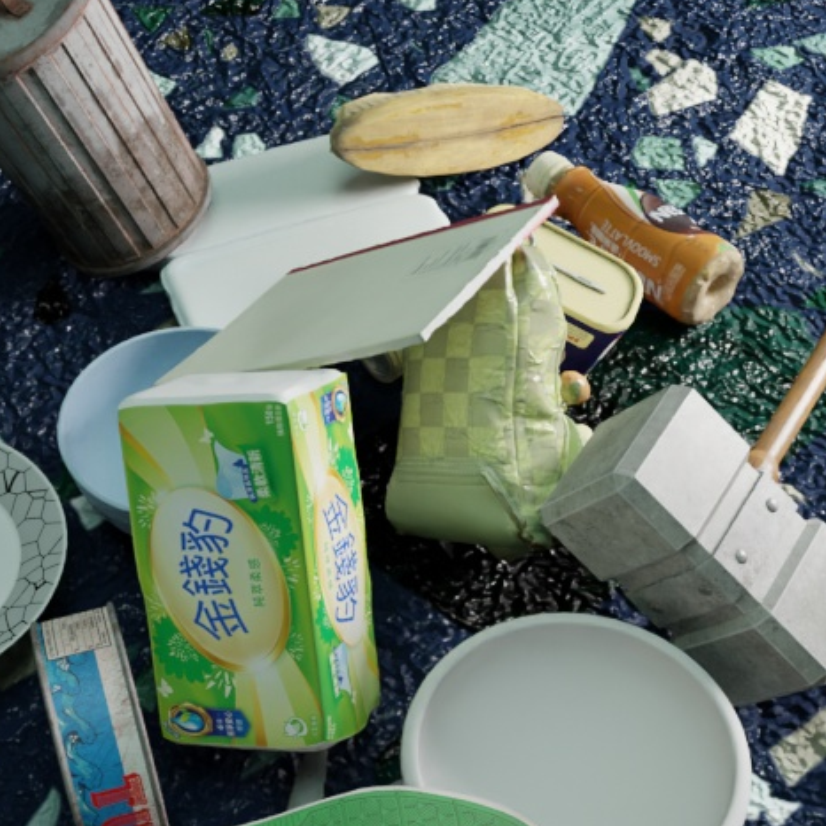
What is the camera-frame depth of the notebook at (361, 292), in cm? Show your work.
Edge pixels: (163, 380), (556, 205)
Physical size parallel to the image plane ≈ 24.5 cm
Size in the image = √((556 − 163)² + (380 − 205)²) = 430 px
Focal length ≈ 1630 px
Distance from the camera = focal length × physical size ÷ size in the image = 1630 × 24.5 ÷ 430 = 92.9 cm
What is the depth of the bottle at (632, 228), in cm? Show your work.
Edge pixels: (527, 165), (732, 298)
Physical size parallel to the image plane ≈ 16.7 cm
Size in the image = √((732 − 527)² + (298 − 165)²) = 244 px
Distance from the camera = focal length × physical size ÷ size in the image = 1630 × 16.7 ÷ 244 = 111.6 cm
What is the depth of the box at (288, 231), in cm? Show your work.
Edge pixels: (165, 292), (412, 179)
Physical size parallel to the image plane ≈ 19.2 cm
Size in the image = √((412 − 165)² + (292 − 179)²) = 272 px
Distance from the camera = focal length × physical size ÷ size in the image = 1630 × 19.2 ÷ 272 = 115.1 cm
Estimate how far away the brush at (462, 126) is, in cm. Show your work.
Edge pixels: (330, 140), (564, 118)
Physical size parallel to the image plane ≈ 16.8 cm
Size in the image = √((564 − 330)² + (140 − 118)²) = 235 px
Distance from the camera = focal length × physical size ÷ size in the image = 1630 × 16.8 ÷ 235 = 116.5 cm
